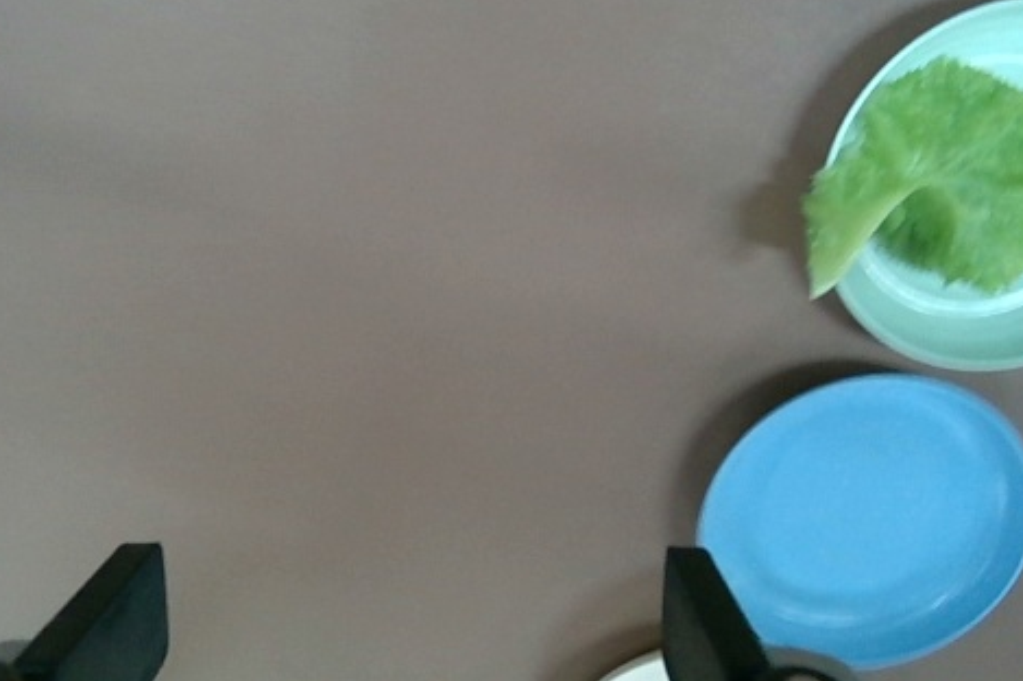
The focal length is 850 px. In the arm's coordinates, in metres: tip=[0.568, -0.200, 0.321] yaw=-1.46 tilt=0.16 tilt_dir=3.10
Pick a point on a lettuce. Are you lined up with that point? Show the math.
Lettuce: pixel (956, 166)
Spot straight below the gripper: (462, 240)
Offset right in the picture ≈ 0.262 m
Offset up in the picture ≈ 0.040 m
Picture right, in the arm's axes = (cos(yaw), sin(yaw)) = (cos(-1.46), sin(-1.46)) = (0.111, -0.994)
Picture up, in the arm's axes = (-sin(yaw), cos(yaw)) = (0.994, 0.111)
Move = offset right × picture right + offset up × picture up = 0.262 × (0.111, -0.994) + 0.040 × (0.994, 0.111) = (0.069, -0.256) m
Goal = tip + move = (0.568, -0.200) + (0.069, -0.256) = (0.637, -0.456) m
Length of the move = √(0.069² + (-0.256)²) = 0.265 m
Lined up (within 0.02 m)? 0.265 ≥ 0.02, so no
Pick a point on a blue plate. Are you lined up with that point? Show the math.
Blue plate: pixel (869, 520)
Spot straight below the gripper: (462, 240)
Offset right in the picture ≈ 0.248 m
Offset up in the picture ≈ -0.182 m
Picture right, in the arm's axes = (cos(yaw), sin(yaw)) = (cos(-1.46), sin(-1.46)) = (0.111, -0.994)
Picture up, in the arm's axes = (-sin(yaw), cos(yaw)) = (0.994, 0.111)
Move = offset right × picture right + offset up × picture up = 0.248 × (0.111, -0.994) + (-0.182) × (0.994, 0.111) = (-0.153, -0.267) m
Goal = tip + move = (0.568, -0.200) + (-0.153, -0.267) = (0.415, -0.467) m
Length of the move = √((-0.153)² + (-0.267)²) = 0.308 m
Lined up (within 0.02 m)? 0.308 ≥ 0.02, so no
